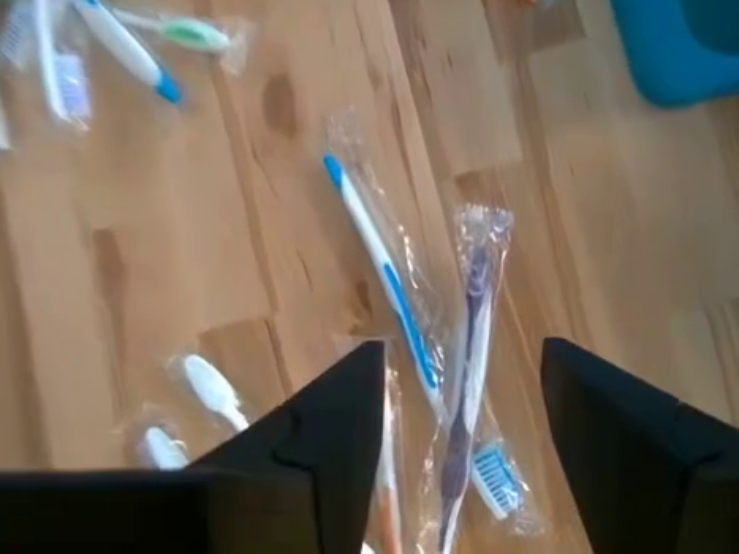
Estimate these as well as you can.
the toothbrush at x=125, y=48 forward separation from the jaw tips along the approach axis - 171 mm.
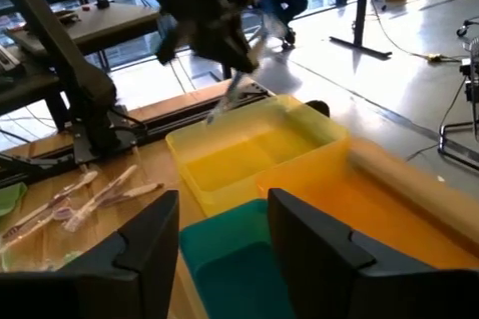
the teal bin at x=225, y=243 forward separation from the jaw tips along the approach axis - 248 mm.
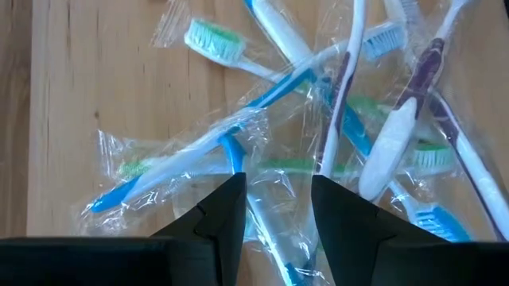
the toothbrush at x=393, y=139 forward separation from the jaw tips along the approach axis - 27 mm.
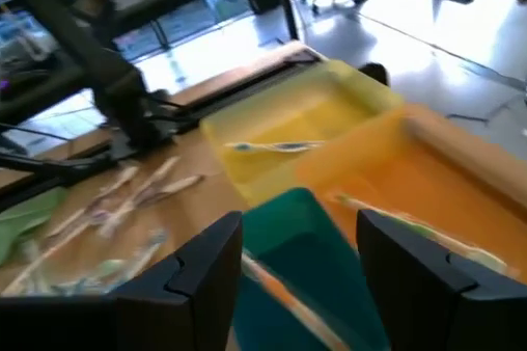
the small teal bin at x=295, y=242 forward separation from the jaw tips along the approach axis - 245 mm.
